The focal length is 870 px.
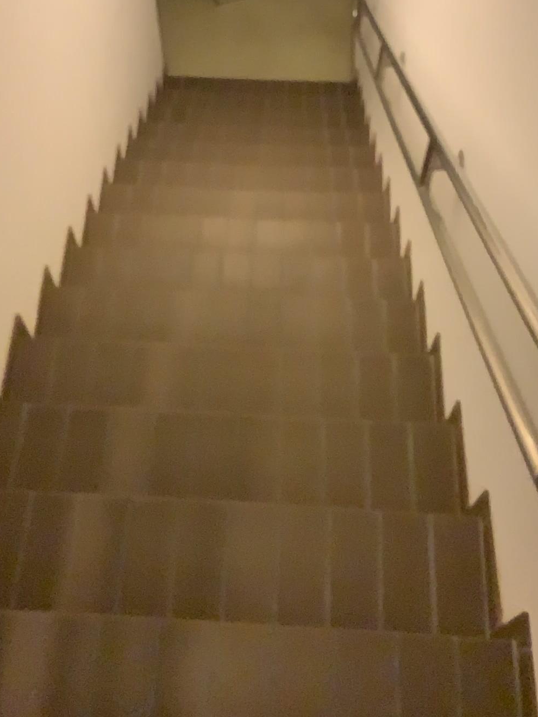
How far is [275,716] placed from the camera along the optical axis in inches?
60.4

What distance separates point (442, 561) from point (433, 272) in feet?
3.46

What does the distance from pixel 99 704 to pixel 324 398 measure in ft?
3.49

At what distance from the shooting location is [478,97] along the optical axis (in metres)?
2.04

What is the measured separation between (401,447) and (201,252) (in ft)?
4.15

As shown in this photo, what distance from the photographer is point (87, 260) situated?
3.05 meters

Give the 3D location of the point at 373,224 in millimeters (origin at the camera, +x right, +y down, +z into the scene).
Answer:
(407, -529, 3417)

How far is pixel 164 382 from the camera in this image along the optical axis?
2423 mm

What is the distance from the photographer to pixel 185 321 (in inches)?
107

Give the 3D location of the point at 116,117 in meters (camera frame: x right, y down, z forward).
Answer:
(-0.70, -1.10, 3.92)

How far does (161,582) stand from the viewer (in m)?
1.78

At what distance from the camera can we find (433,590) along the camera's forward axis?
1815mm

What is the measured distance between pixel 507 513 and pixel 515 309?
1.33 feet

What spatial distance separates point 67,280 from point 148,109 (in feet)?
6.88

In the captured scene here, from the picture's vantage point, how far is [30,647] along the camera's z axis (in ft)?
5.15

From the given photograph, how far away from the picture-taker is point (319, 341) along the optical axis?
262cm

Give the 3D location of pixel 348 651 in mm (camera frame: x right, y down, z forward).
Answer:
(139, 514, 1575)

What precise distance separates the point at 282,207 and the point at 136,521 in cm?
191
